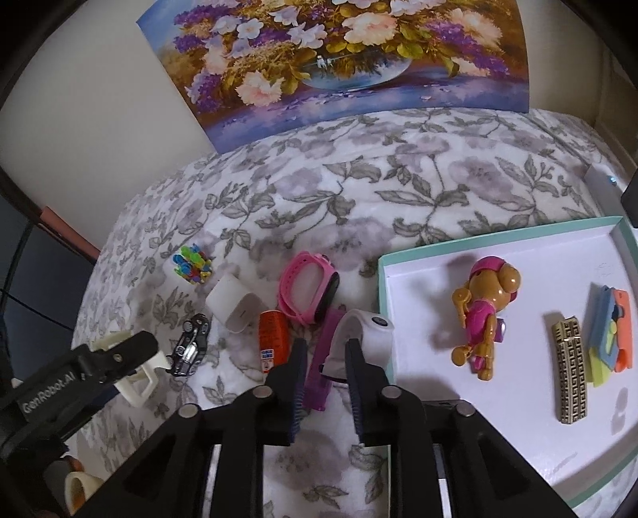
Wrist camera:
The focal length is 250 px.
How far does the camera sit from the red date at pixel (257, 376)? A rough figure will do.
I can't find the red date in this picture.
Guess how far the floral blanket at pixel (359, 191) is from the lens. A rough figure will do.
25 centimeters.
Please report the distance between the lens and the surface at (160, 105). A rough figure will do.
35 centimeters.
What's the camera depth reading for the orange tube at pixel (271, 335)? A rough figure will do.
19 centimeters.
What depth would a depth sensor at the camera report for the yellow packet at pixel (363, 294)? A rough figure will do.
I can't find the yellow packet in this picture.
How far off is the surface at (337, 110) from whoever took this picture? A rough figure will do.
33 centimeters.
